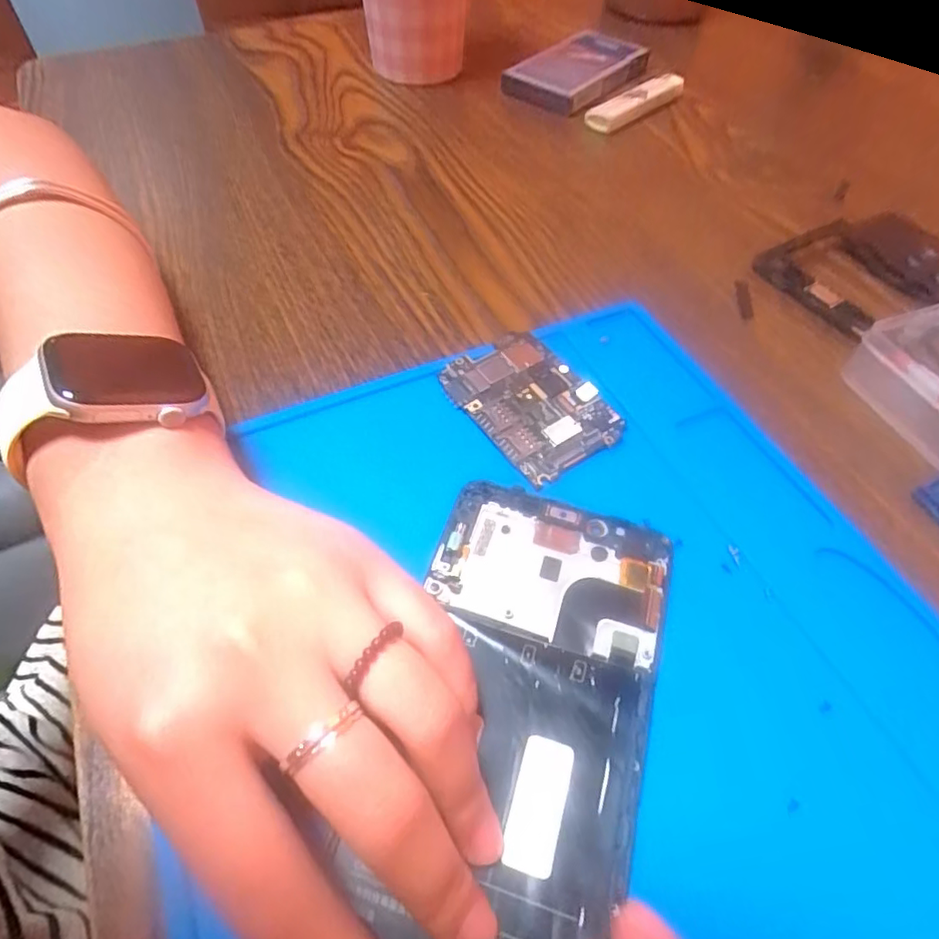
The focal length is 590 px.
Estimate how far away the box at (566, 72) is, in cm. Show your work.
Edge pixels: (500, 86), (649, 52)
Actual size ≈ 10.4 cm
Size in pixels = √((649 - 500)² + (86 - 52)²) = 153 px
Depth = focal length · actual size / size in pixels = 590 · 10.4 / 153 = 40.1 cm
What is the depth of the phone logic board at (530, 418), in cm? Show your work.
Edge pixels: (465, 355), (572, 466)
Actual size ≈ 6.1 cm
Size in pixels = √((572 - 465)² + (466 - 355)²) = 154 px
Depth = focal length · actual size / size in pixels = 590 · 6.1 / 154 = 23.4 cm
